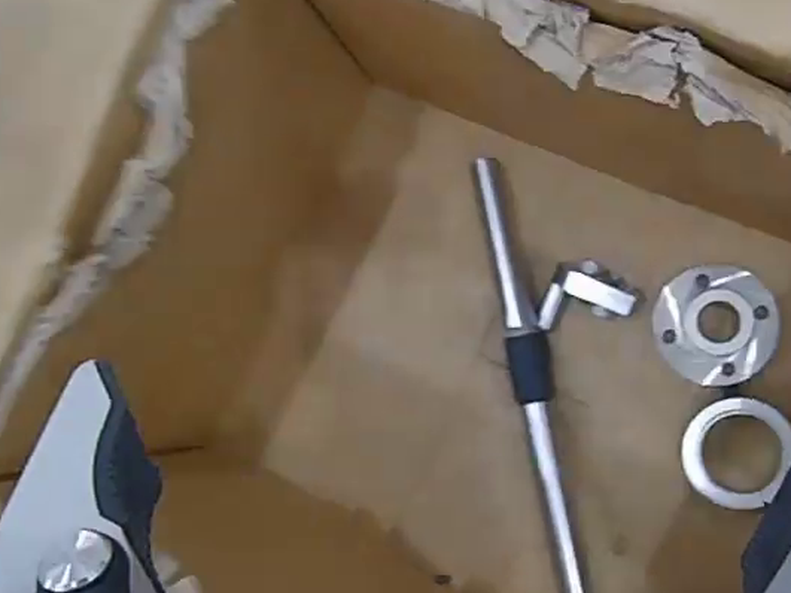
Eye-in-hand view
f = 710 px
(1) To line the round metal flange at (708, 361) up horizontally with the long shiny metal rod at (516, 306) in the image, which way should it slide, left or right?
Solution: Left
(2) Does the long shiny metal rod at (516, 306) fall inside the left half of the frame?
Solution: No
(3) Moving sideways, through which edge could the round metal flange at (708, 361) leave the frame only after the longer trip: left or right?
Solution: Left
